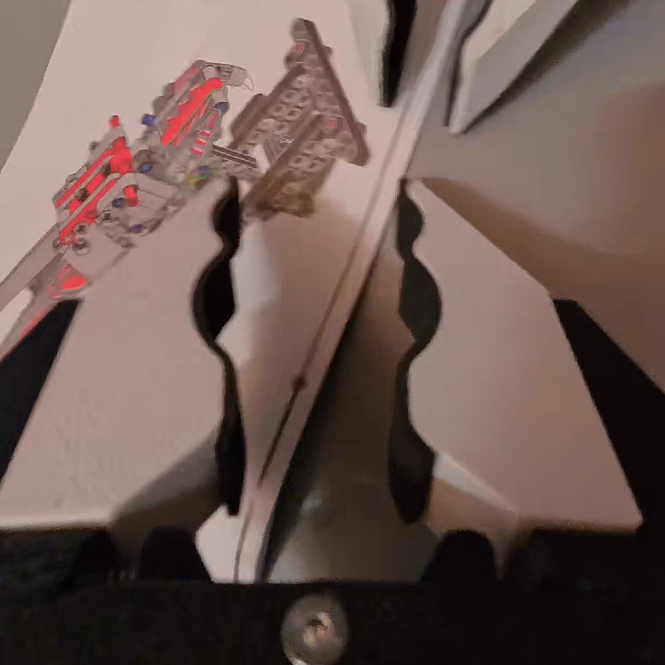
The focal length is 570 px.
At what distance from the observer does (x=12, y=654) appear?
5.3 cm

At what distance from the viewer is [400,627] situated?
56 millimetres

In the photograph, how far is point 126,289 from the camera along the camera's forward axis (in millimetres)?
96

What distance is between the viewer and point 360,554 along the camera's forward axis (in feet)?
0.520

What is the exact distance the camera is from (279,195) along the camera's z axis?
15.8cm

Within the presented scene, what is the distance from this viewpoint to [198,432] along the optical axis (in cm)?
7.5

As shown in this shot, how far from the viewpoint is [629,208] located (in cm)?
13.6

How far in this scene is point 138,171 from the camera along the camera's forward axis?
16.9 centimetres

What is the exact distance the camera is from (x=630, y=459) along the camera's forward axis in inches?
2.90
